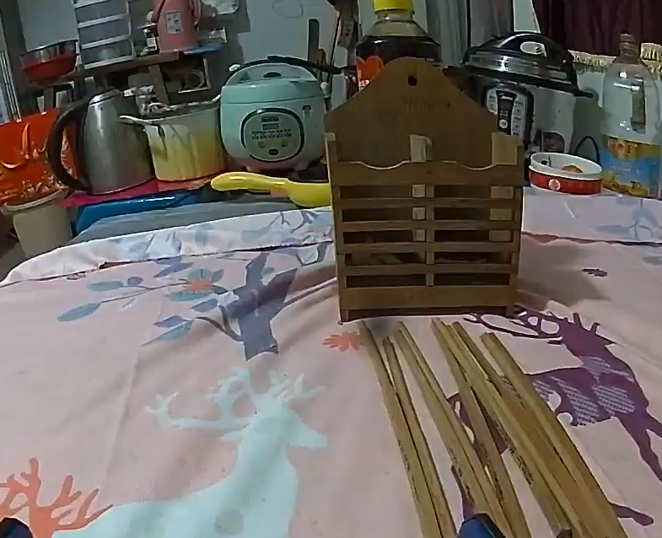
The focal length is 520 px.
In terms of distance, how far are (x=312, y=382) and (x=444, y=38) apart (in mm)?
2278

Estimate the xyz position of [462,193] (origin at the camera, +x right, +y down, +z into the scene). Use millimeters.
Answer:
(96, -57, 370)

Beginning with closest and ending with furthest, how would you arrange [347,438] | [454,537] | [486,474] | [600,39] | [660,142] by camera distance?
[454,537], [486,474], [347,438], [660,142], [600,39]

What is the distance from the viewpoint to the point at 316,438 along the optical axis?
0.835 ft

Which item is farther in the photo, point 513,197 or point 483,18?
point 483,18

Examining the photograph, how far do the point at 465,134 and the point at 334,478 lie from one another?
0.301 meters

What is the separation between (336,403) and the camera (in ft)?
0.930

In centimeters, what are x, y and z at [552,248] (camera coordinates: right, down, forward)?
(24.1, -3.1, 53.0)

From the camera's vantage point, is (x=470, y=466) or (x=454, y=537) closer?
(x=454, y=537)

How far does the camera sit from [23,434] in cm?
25.4

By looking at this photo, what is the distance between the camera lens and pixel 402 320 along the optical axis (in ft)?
1.262

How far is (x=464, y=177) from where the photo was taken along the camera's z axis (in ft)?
1.200

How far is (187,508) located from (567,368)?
0.250 meters

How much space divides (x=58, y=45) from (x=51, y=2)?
0.557 m

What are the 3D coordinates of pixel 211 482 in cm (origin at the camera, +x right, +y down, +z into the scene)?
(-5.5, 9.9, 22.2)

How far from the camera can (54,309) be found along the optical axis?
1.431 feet

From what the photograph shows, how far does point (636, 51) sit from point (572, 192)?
293mm

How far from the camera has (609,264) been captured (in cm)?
49.2

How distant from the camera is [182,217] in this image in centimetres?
79.3

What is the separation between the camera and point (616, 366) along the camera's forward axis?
312 mm

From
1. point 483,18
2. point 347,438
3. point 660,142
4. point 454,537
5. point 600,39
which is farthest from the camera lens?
point 483,18

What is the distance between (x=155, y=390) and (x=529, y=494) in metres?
0.222

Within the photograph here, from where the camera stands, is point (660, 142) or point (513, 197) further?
point (660, 142)
